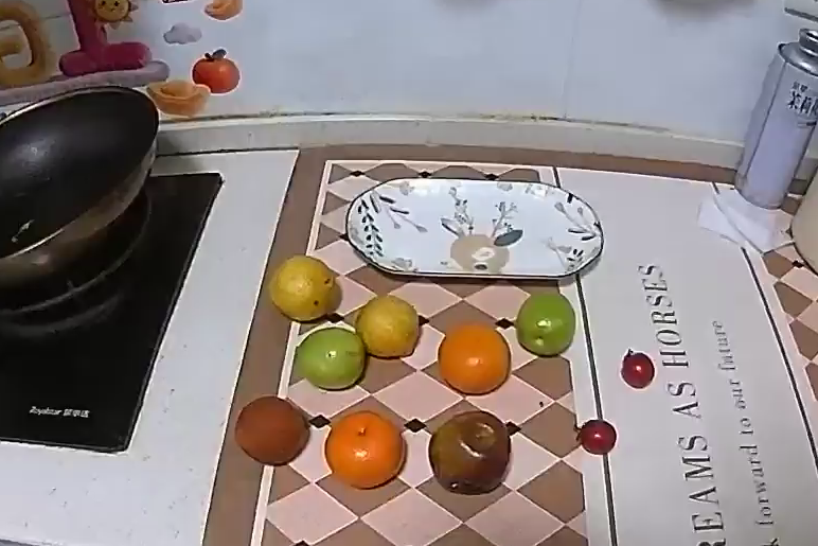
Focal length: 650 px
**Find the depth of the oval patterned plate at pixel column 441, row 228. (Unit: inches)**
27.8 in

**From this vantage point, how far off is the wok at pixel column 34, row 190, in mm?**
700 mm

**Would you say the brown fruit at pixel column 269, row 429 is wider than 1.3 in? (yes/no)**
yes

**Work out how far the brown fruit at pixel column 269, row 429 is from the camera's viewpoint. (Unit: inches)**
20.6 in

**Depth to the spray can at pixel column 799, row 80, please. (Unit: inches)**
22.8 in

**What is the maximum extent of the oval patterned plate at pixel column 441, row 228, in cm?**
28.2 cm

